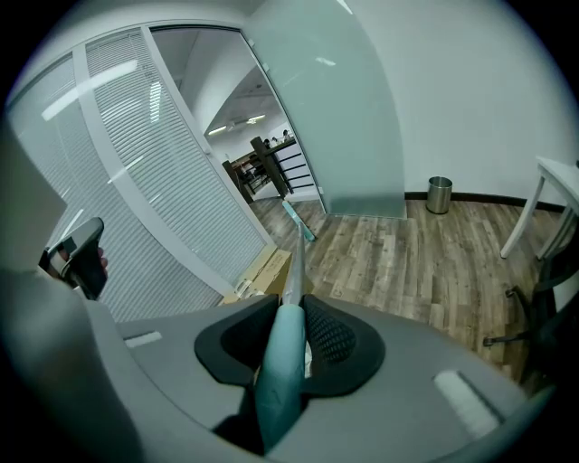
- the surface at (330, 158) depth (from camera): 121.0cm
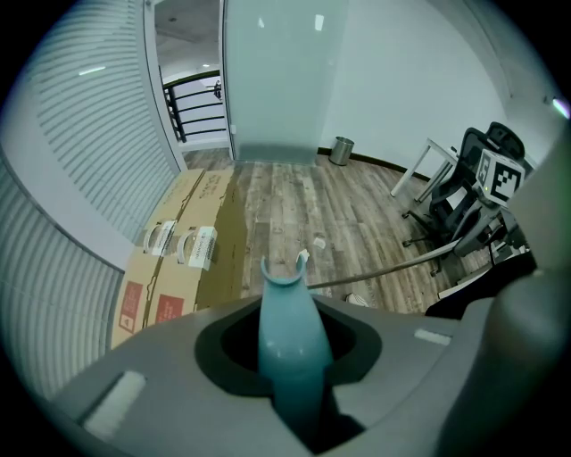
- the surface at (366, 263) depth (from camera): 79.7cm
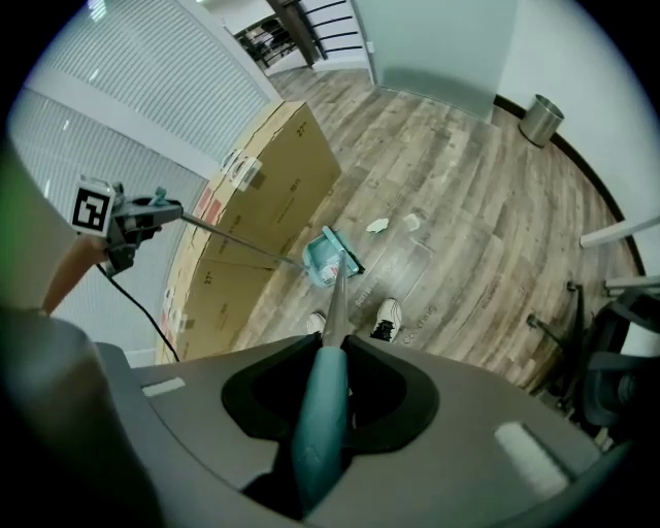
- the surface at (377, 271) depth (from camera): 68.7cm
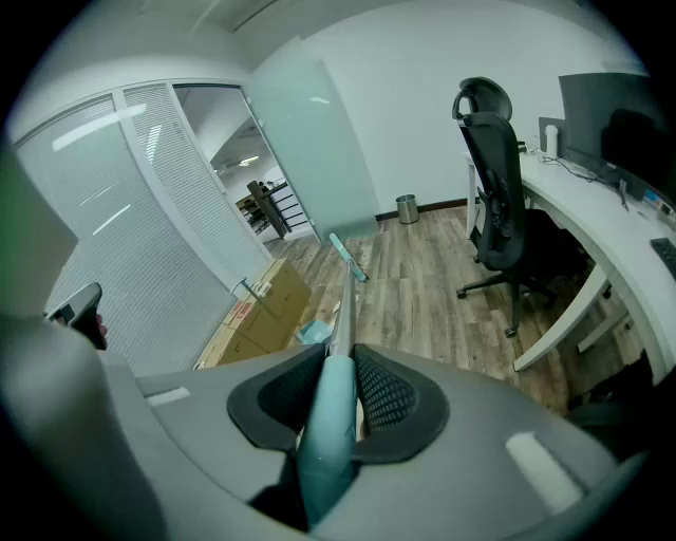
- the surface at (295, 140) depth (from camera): 144.5cm
